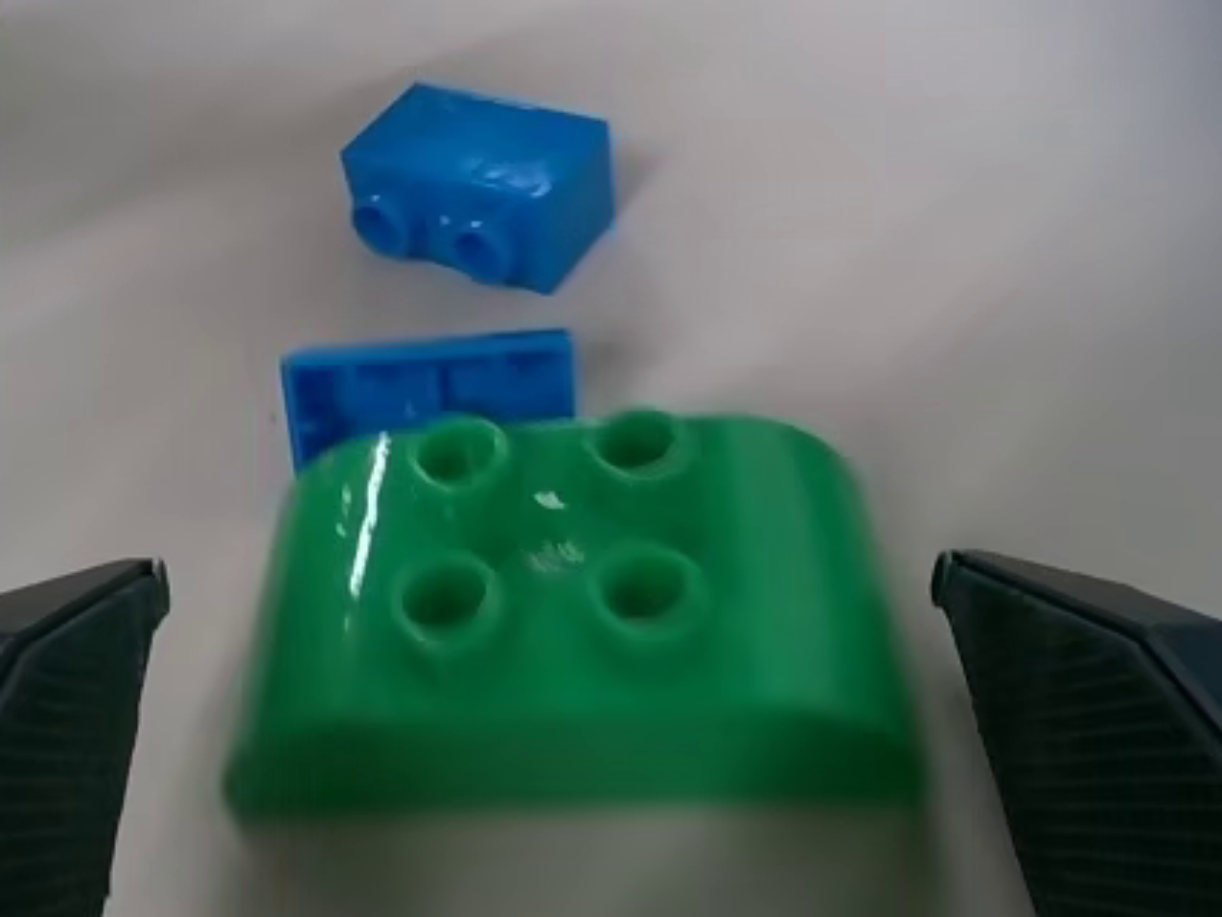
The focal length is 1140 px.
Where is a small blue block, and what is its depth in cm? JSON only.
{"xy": [475, 185], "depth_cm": 13.9}
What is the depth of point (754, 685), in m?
0.086
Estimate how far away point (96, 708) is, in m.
0.085
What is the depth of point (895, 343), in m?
0.134
